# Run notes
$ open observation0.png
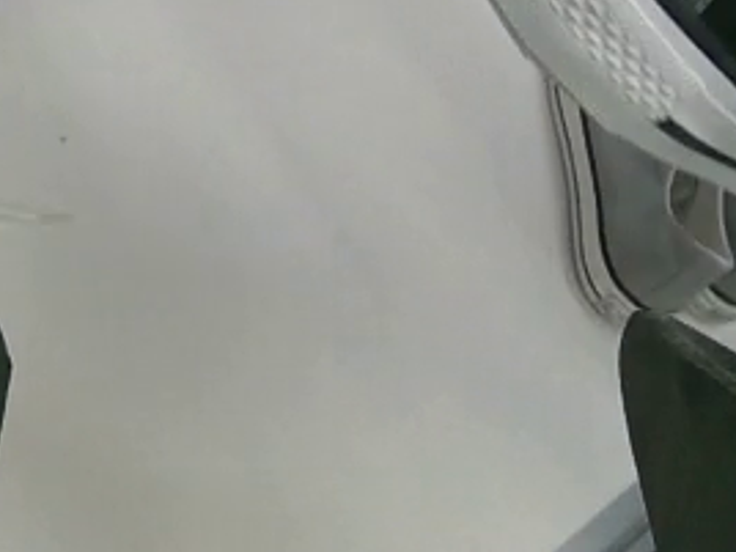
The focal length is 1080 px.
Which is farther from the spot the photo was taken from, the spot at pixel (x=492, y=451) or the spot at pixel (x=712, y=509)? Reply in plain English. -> Probably the spot at pixel (x=492, y=451).
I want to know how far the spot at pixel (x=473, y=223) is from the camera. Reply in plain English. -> I'd say 0.615 meters.
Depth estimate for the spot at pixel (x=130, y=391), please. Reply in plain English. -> About 0.471 meters from the camera.
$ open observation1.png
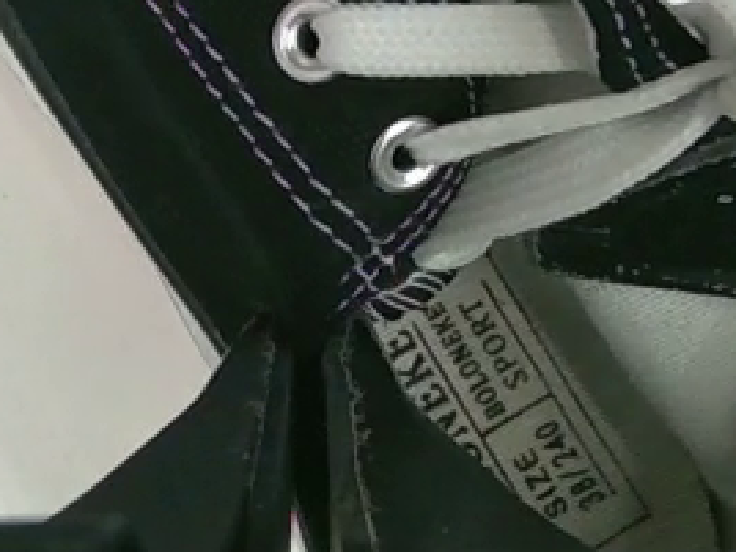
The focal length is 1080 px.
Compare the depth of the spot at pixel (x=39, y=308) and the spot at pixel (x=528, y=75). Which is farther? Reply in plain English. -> The spot at pixel (x=39, y=308), I'd say.
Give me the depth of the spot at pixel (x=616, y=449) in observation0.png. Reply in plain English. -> The spot at pixel (x=616, y=449) in observation0.png sits about 0.592 meters away.
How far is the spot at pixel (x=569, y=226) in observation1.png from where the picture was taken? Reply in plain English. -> Somewhere near 0.135 meters.
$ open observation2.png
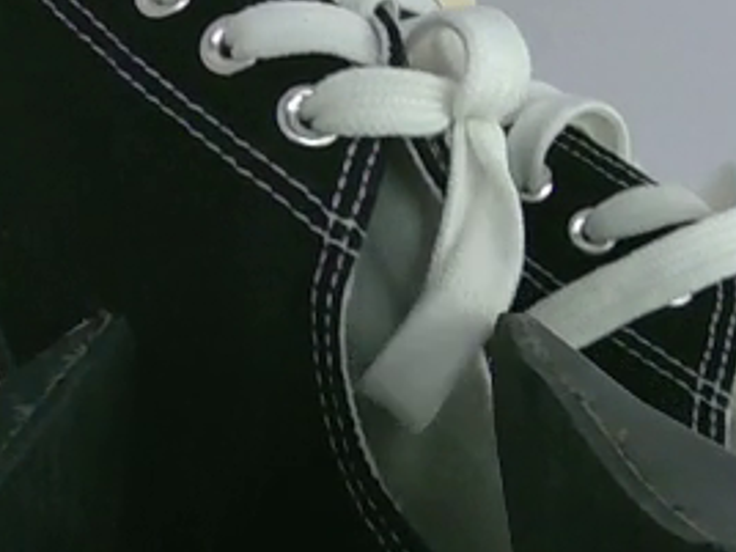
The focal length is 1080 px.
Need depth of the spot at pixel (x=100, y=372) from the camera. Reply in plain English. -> The spot at pixel (x=100, y=372) sits about 0.125 meters away.
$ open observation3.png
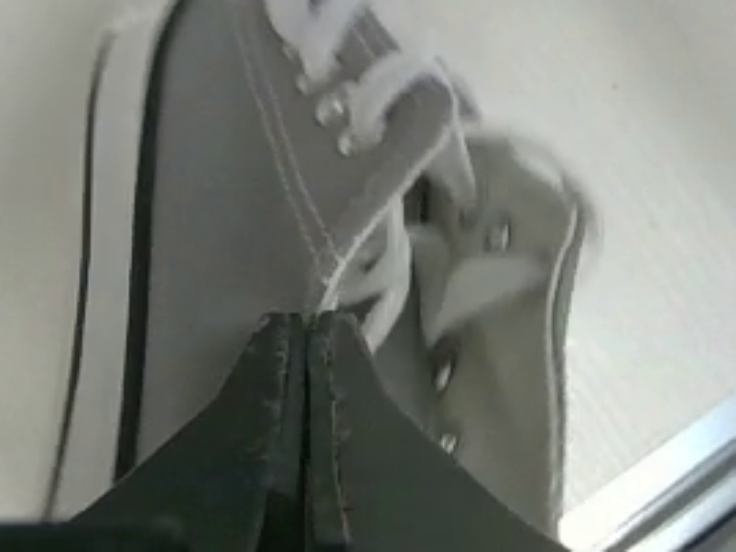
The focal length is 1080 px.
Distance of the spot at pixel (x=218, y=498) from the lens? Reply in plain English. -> Roughly 0.085 meters from the viewpoint.
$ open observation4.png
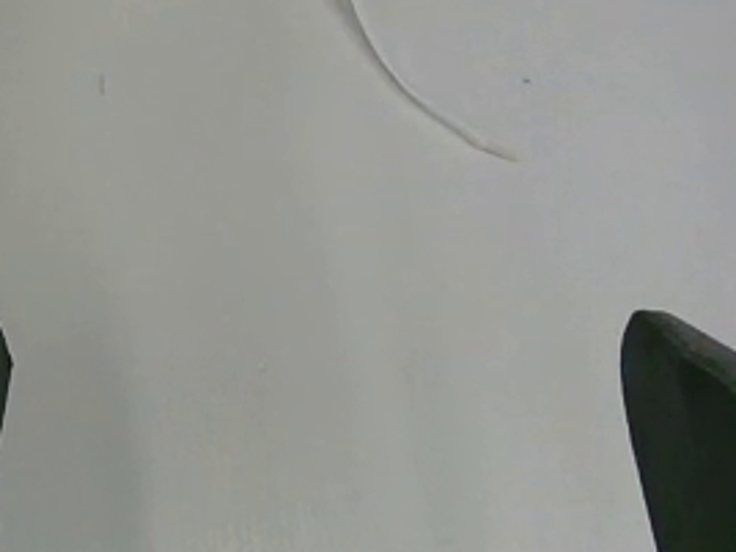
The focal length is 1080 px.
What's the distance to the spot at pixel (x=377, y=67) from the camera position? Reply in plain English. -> I'd say 0.446 meters.
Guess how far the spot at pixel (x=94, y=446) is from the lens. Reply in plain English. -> The camera is 0.341 meters from the spot at pixel (x=94, y=446).
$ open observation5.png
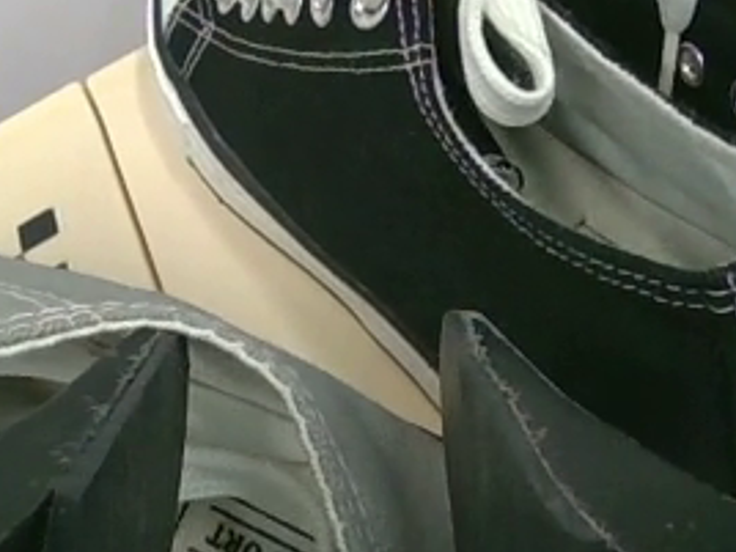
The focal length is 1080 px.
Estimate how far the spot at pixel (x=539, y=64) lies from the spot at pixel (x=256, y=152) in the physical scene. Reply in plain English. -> It comes to 0.099 meters.
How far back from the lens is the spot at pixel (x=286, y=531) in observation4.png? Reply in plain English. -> Looks like 0.364 meters.
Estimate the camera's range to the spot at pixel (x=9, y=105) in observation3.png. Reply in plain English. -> The camera is 0.298 meters from the spot at pixel (x=9, y=105) in observation3.png.
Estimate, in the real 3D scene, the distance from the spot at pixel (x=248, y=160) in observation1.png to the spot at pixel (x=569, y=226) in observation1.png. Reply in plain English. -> 0.041 meters or so.
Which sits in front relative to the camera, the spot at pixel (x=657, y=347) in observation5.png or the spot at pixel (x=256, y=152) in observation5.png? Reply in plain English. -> The spot at pixel (x=657, y=347) in observation5.png is the nearer one.
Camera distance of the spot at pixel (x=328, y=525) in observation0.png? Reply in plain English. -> The spot at pixel (x=328, y=525) in observation0.png sits about 0.490 meters away.
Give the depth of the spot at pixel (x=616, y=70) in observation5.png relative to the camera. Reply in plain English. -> The spot at pixel (x=616, y=70) in observation5.png sits about 0.173 meters away.
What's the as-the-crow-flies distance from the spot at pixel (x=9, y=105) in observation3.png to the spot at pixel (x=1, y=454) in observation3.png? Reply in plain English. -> The distance is about 0.098 meters.
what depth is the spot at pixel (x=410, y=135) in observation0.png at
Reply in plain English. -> Somewhere near 0.620 meters.
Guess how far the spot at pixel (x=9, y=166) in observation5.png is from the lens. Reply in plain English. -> 0.329 meters from the camera.
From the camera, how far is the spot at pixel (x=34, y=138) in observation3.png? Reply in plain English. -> It's roughly 0.299 meters from the lens.
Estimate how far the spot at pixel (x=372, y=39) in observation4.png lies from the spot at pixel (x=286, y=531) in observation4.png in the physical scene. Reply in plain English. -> Somewhere around 0.202 meters.
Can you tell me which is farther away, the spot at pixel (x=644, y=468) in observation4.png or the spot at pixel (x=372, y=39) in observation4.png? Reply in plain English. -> The spot at pixel (x=372, y=39) in observation4.png, by depth.
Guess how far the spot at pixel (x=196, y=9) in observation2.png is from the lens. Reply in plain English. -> Somewhere near 0.157 meters.
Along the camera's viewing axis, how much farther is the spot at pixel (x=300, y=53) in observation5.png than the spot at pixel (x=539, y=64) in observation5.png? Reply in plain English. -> Approximately 0.056 meters.
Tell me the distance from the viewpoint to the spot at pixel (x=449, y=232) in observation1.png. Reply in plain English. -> Maybe 0.128 meters.
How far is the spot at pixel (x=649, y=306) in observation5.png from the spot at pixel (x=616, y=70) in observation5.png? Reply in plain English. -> roughly 0.045 meters
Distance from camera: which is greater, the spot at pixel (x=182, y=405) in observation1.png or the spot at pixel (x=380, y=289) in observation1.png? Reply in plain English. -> Farther: the spot at pixel (x=182, y=405) in observation1.png
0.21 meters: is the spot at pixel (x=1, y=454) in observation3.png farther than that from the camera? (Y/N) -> Y
